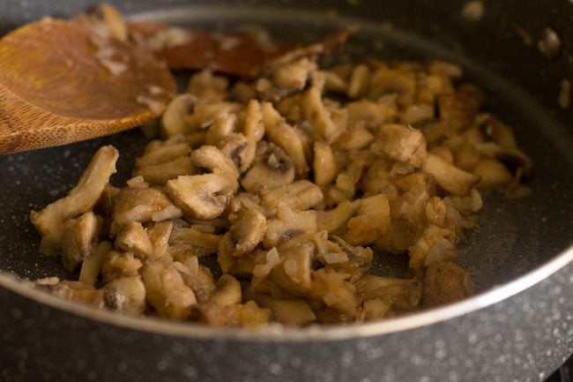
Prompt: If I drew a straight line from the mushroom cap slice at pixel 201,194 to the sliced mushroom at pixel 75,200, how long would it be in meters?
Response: Approximately 0.045 m.

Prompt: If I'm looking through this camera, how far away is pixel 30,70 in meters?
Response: The depth is 0.463 m.

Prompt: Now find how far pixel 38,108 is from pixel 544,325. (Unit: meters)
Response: About 0.197 m apart.

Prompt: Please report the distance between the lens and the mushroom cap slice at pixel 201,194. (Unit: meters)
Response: Looks like 0.416 m.

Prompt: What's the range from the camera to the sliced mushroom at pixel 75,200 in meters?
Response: That's 0.422 m.

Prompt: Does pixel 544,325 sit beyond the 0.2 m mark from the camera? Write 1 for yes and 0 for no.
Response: 1

